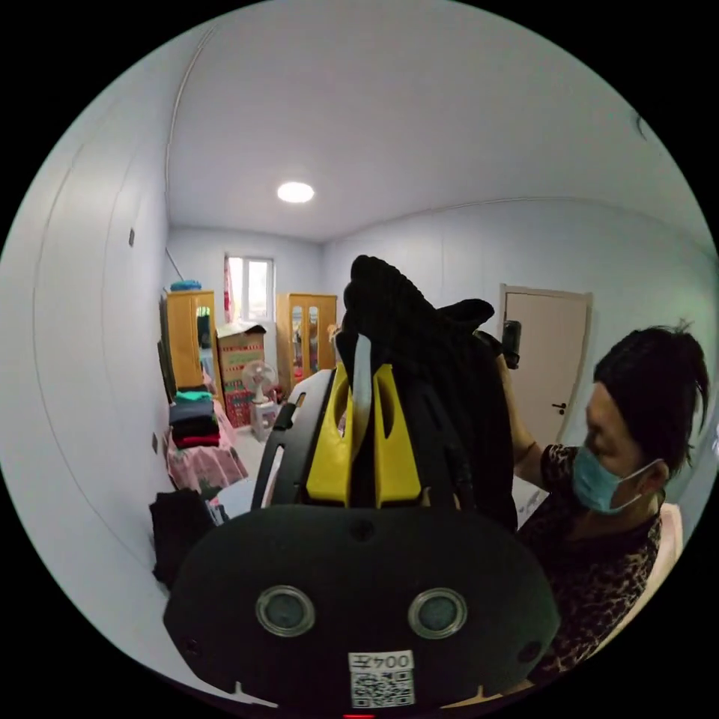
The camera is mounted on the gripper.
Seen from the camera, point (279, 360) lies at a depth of 14 ft.
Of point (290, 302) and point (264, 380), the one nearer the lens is point (264, 380).
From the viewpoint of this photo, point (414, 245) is 10 ft away.
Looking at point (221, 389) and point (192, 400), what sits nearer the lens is point (192, 400).
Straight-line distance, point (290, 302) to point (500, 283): 11 ft.
